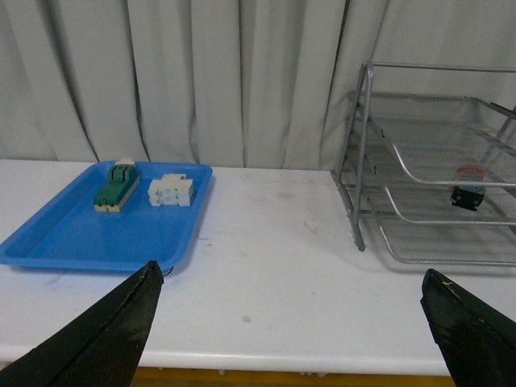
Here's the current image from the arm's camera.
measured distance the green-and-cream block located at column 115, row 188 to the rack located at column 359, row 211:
17.5 inches.
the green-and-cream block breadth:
2.0 inches.
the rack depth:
21.8 inches.
